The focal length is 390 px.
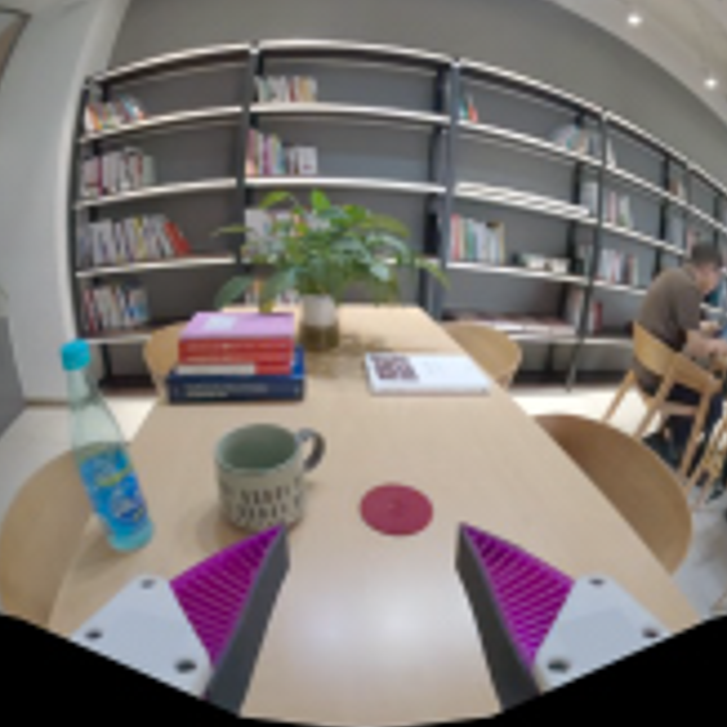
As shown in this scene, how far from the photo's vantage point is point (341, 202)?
2.125 meters

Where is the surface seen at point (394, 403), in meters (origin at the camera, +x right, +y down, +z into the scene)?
(0.056, 0.071, 0.693)

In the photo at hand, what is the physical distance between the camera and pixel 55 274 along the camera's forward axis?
1.664 meters

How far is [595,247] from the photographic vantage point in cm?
206.9

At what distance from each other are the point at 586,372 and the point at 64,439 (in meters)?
3.646

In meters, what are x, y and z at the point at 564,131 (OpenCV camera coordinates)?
(1.276, -1.505, 1.915)

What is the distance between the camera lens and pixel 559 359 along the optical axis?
2.714m

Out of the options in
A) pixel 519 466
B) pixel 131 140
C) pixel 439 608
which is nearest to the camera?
pixel 439 608

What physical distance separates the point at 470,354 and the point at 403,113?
1.346 m

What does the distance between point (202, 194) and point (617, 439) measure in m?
2.248

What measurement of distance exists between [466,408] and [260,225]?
1.689 meters

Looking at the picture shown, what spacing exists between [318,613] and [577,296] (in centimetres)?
263.4

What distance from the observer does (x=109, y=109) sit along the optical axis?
150.2 cm

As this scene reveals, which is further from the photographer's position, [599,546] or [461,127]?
[461,127]

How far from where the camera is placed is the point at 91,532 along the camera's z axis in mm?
339

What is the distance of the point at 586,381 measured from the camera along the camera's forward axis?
2.634m

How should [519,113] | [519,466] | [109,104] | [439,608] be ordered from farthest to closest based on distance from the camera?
[519,113]
[109,104]
[519,466]
[439,608]

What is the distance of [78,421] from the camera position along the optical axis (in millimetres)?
280

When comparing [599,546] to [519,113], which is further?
[519,113]

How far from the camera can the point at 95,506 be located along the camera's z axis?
302 millimetres

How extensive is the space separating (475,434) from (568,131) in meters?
2.345

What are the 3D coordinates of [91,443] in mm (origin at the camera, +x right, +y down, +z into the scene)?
(-247, 70, 284)

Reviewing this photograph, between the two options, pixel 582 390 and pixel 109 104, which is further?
pixel 582 390
